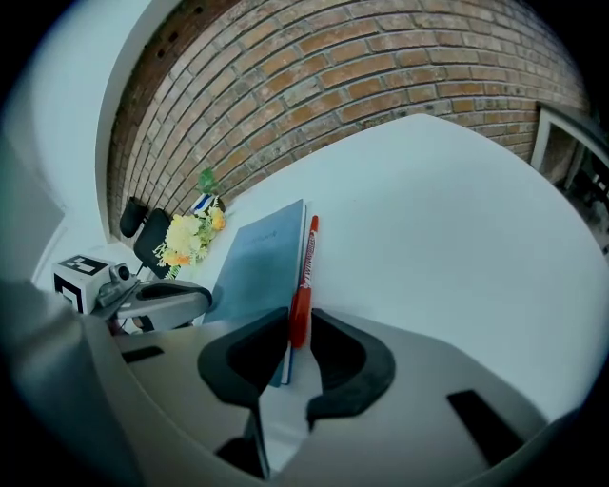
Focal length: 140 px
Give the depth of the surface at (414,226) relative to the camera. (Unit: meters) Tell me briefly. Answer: The camera is separated from the surface at (414,226) by 0.112m.
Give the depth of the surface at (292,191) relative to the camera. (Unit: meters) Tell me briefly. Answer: The camera is separated from the surface at (292,191) by 0.270m.
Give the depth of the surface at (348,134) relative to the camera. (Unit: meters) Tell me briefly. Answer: The camera is separated from the surface at (348,134) by 0.399m.
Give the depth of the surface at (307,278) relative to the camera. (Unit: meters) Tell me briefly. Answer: The camera is separated from the surface at (307,278) by 0.134m.
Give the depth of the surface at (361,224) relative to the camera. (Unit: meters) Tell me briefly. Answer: The camera is separated from the surface at (361,224) by 0.146m.
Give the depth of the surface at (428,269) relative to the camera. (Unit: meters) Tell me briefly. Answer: The camera is separated from the surface at (428,269) by 0.088m.
